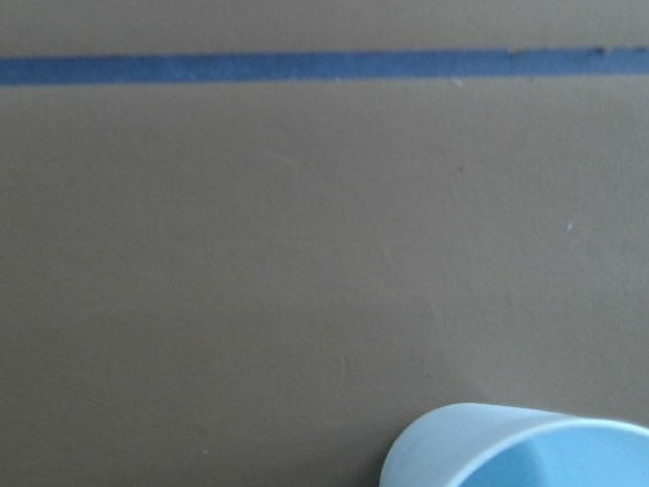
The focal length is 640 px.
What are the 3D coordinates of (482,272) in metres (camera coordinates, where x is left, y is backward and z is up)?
(-0.054, -0.221, -0.010)

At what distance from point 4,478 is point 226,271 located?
9.8 cm

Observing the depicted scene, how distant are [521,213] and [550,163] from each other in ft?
0.066

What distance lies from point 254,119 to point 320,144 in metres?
0.024

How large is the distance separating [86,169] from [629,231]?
0.610 feet

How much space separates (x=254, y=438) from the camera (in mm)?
209

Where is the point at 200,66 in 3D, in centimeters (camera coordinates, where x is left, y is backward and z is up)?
(4.2, -21.9, 6.0)

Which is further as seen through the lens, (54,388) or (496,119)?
(496,119)

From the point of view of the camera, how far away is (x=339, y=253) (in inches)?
8.55

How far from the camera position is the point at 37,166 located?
21.1 centimetres

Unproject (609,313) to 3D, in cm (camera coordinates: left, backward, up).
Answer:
(-9.7, -22.3, -2.4)

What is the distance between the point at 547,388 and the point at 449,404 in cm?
3.4

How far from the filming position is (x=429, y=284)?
0.219 meters

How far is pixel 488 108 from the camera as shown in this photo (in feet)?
0.742

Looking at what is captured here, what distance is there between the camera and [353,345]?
0.215 m

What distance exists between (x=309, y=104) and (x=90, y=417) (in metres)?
0.128

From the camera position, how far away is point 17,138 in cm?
21.1

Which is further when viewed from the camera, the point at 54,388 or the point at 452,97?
the point at 452,97

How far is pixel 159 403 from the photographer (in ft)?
0.680

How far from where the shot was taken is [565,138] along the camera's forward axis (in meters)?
0.227
